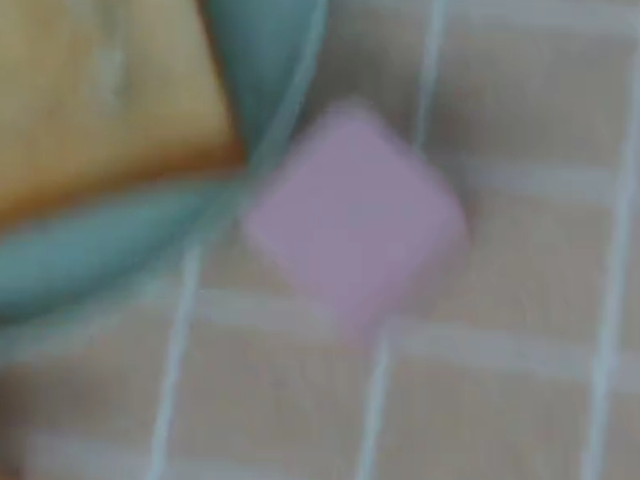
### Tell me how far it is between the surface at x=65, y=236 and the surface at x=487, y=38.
~11.2 centimetres.

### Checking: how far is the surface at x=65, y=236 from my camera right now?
~35.9 centimetres.

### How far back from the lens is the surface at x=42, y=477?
~34.6 centimetres.

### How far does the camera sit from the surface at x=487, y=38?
~36.3 centimetres.

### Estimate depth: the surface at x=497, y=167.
~35.4 centimetres.

